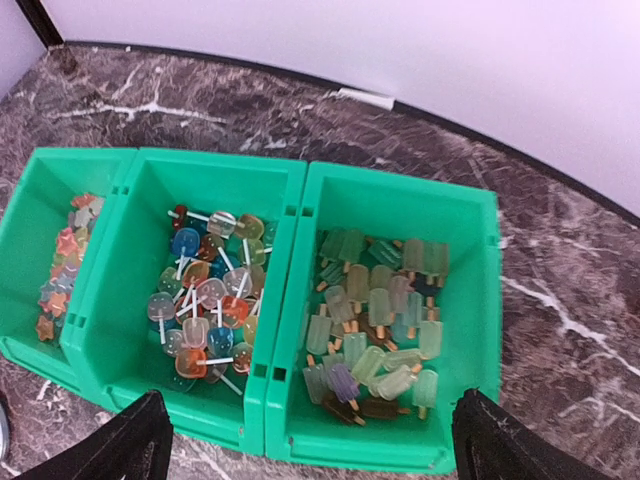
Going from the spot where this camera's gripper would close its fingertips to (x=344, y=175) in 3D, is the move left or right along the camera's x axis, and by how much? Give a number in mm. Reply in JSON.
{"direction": "right", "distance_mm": 20}

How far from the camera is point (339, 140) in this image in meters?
0.31

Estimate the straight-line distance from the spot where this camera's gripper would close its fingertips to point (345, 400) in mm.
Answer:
135

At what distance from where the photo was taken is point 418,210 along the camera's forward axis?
0.714ft

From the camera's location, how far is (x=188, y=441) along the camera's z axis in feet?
0.70

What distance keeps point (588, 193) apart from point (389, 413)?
32.3 centimetres

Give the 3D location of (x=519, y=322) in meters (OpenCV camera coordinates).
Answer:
(0.171, 0.067, 0.239)

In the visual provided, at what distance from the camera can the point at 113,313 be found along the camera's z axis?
19.2 cm

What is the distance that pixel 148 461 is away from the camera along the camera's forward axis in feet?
0.26

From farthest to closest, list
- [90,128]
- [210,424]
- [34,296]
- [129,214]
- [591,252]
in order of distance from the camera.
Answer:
1. [90,128]
2. [591,252]
3. [34,296]
4. [129,214]
5. [210,424]

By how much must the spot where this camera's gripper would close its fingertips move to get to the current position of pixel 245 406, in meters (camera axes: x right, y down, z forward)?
(-0.033, 0.032, 0.064)

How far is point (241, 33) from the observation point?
342 mm

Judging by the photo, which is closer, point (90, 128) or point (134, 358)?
point (134, 358)

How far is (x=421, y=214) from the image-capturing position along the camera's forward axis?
221 mm

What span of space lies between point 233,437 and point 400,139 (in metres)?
0.28

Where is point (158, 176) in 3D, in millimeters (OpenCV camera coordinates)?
(-109, -46, 226)

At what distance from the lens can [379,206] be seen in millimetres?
222

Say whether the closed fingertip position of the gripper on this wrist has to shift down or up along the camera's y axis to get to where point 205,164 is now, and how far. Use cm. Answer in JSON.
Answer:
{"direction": "up", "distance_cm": 10.0}

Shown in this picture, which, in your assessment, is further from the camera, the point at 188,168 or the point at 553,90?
the point at 553,90

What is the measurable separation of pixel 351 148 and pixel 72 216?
0.883 feet

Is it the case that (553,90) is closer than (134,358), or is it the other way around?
(134,358)

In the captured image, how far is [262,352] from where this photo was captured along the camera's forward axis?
6.43 inches

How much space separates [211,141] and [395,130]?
0.18m

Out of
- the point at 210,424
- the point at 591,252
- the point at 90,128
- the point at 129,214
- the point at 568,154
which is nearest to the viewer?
the point at 210,424

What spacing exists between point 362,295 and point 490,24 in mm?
250

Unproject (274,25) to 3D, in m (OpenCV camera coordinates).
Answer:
(-0.039, -0.231, 0.317)

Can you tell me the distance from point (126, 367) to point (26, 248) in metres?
0.14
